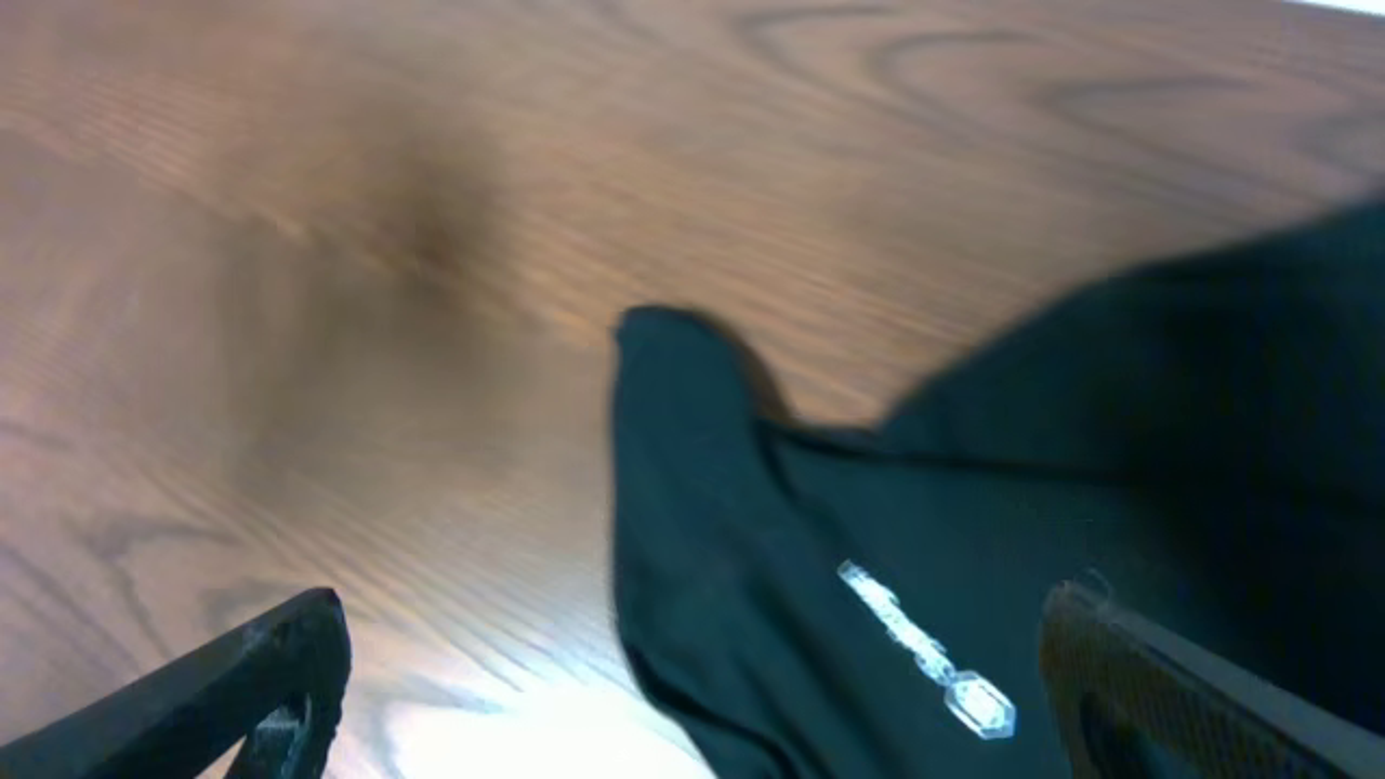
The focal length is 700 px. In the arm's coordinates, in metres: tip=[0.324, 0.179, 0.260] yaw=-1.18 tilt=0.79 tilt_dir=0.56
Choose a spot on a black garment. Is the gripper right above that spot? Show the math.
Black garment: pixel (1148, 446)
Where the gripper would land: (779, 643)
Gap right in the image ≈ 0.185 m
Gap up in the image ≈ 0.092 m
Image right, in the arm's axes = (cos(yaw), sin(yaw)) = (cos(-1.18), sin(-1.18)) = (0.381, -0.925)
Image up, in the arm's axes = (-sin(yaw), cos(yaw)) = (0.925, 0.381)
Move = gap right × image right + gap up × image up = 0.185 × (0.381, -0.925) + 0.092 × (0.925, 0.381) = (0.156, -0.136) m
New position = tip + move = (0.324, 0.179) + (0.156, -0.136) = (0.480, 0.043) m
Length of the move = √(0.156² + (-0.136)²) = 0.207 m
Lined up (within 0.02 m)? 0.207 ≥ 0.02, so no
